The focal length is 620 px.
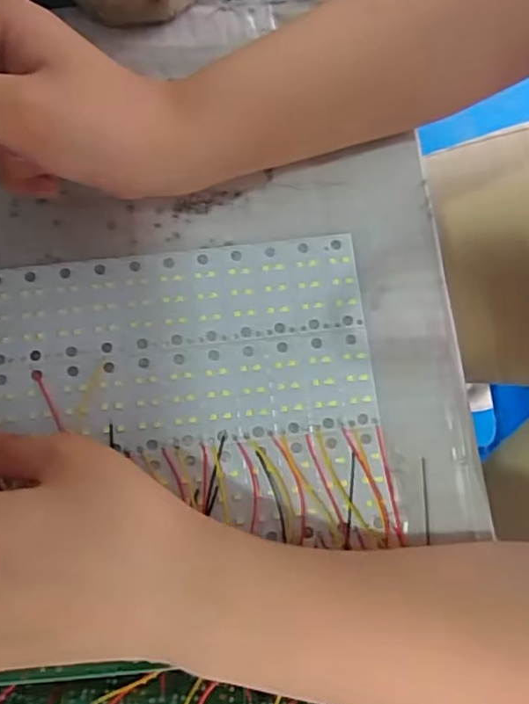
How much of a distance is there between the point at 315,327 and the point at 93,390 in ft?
0.348

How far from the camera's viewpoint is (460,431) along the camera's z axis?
0.956 feet

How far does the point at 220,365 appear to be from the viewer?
284 millimetres

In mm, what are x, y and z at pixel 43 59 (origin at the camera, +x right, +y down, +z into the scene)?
(-82, -109, 221)

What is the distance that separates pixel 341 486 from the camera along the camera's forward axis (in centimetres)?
28.1

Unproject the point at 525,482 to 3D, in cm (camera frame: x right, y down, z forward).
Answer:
(20.0, 10.0, 48.9)

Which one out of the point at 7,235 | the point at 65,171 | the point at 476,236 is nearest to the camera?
the point at 65,171

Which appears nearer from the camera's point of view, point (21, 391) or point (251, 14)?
point (21, 391)

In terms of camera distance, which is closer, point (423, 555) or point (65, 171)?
point (65, 171)

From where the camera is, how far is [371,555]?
0.253 meters

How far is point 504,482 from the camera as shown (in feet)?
1.630

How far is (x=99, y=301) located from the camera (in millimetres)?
281

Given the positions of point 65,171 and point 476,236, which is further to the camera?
point 476,236

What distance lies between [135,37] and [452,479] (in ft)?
0.867

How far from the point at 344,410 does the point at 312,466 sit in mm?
29

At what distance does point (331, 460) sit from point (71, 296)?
14.0 cm

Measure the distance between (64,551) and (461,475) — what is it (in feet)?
0.581

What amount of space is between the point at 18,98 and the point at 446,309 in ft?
0.679

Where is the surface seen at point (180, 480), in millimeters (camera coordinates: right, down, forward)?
(-38, 57, 275)

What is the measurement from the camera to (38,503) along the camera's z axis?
21.1 cm

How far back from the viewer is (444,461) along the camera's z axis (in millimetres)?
288

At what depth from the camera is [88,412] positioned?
0.901 ft

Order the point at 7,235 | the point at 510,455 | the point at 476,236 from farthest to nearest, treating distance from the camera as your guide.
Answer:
1. the point at 510,455
2. the point at 476,236
3. the point at 7,235
